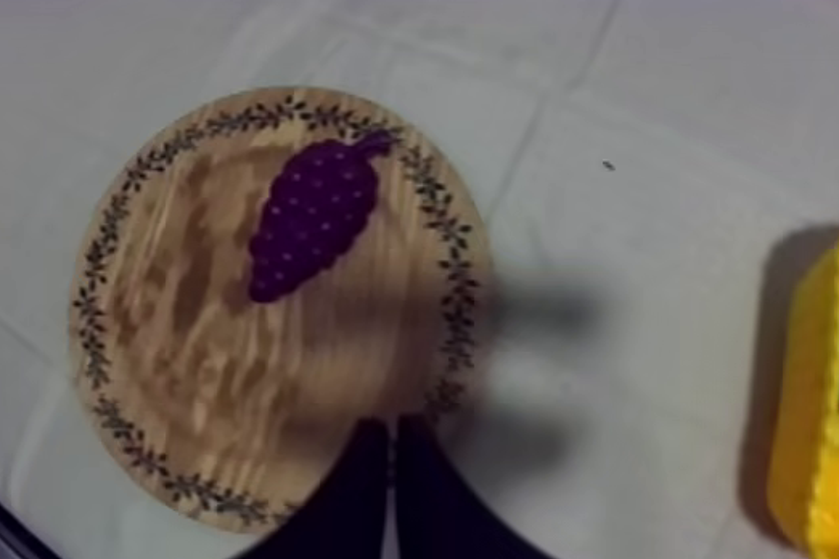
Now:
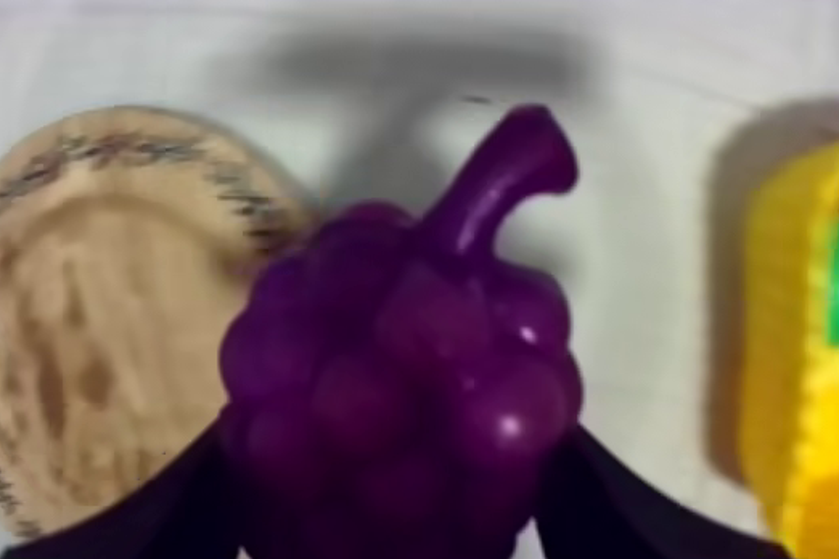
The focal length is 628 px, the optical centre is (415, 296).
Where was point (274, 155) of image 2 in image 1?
[454, 161]
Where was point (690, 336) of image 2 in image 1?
[736, 381]
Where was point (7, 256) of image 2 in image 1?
[197, 172]
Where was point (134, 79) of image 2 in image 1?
[360, 78]
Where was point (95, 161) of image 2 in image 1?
[307, 123]
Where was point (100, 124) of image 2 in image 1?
[320, 98]
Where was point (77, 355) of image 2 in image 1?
[233, 267]
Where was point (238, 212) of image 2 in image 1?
[414, 190]
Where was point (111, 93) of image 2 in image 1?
[338, 82]
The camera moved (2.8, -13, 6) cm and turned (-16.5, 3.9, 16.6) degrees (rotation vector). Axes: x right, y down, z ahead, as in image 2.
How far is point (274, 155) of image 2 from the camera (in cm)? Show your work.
Same point in image 1: (454, 161)
Lens distortion: small
Without the rotation = (454, 161) rotated by (16.5, -3.9, -16.6) degrees = (340, -44)
Parallax in y = -44 - 155 = -199 px
Pixels from centre = -44 - 296 = -340 px
Depth = (focal length * move down - pixels from centre * move ahead) / parallax = (628 * (-13) - (-340) * 6) / (-199) = (-8164 - (-2040)) / (-199) = -6124 / (-199) = 30.8 cm
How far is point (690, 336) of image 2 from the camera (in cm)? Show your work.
Same point in image 1: (736, 381)
Lens distortion: too large to triangulate
Depth by eye: about 31.0 cm
